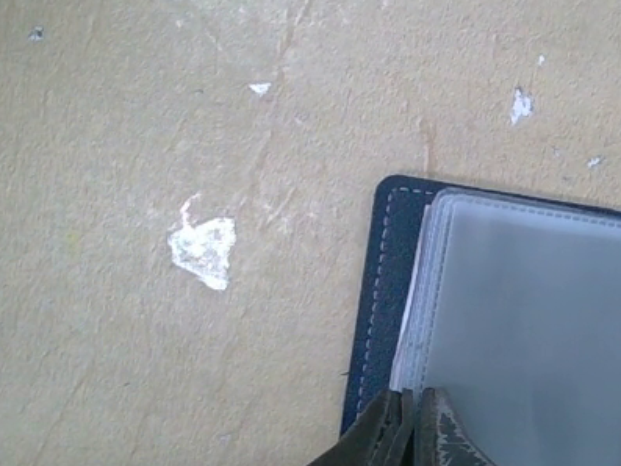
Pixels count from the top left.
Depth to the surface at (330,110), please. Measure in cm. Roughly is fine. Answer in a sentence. I'd say 17 cm.
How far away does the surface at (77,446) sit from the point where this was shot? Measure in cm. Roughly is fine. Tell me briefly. Somewhere near 17 cm.
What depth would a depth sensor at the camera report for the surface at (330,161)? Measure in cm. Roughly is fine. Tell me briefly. Maybe 17 cm.
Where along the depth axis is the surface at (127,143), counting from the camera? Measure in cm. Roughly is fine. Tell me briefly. About 18 cm from the camera.
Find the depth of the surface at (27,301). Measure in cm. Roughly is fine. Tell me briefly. Estimated at 18 cm.
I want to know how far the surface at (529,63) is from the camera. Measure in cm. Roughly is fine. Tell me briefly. Depth: 16 cm.
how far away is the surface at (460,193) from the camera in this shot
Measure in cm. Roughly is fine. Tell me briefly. About 16 cm from the camera.
